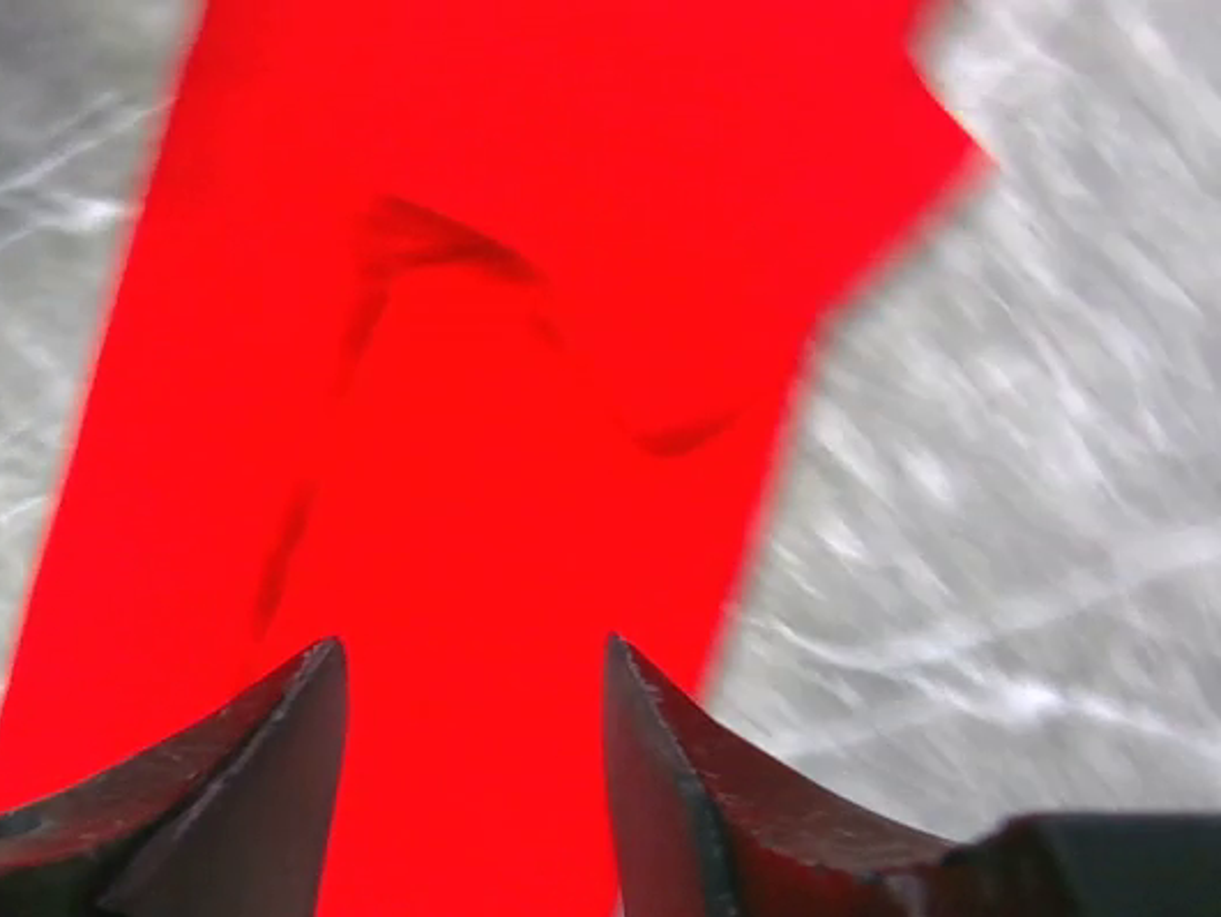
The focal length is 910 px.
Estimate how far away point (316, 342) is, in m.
0.33
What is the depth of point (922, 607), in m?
0.30
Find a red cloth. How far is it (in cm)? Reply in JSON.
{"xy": [480, 282], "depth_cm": 31.8}
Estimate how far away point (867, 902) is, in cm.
4.4
